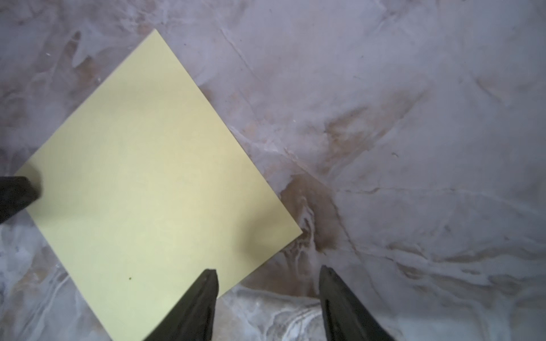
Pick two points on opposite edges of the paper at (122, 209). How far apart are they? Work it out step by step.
Actual size ≈ 14.4 cm
Opposite edges: (58, 256), (230, 132)
Size in pixels = sqrt((230 - 58)^2 + (256 - 132)^2) = 212 px
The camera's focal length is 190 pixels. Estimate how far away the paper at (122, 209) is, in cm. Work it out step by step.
Depth = focal length * actual size / size in pixels = 190 * 14.4 / 212 = 12.9 cm
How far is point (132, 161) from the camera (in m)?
0.122
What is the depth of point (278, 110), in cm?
11.1
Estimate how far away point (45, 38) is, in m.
0.125
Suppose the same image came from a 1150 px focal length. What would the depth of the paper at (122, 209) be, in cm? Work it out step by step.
Depth = focal length * actual size / size in pixels = 1150 * 14.4 / 212 = 78.1 cm
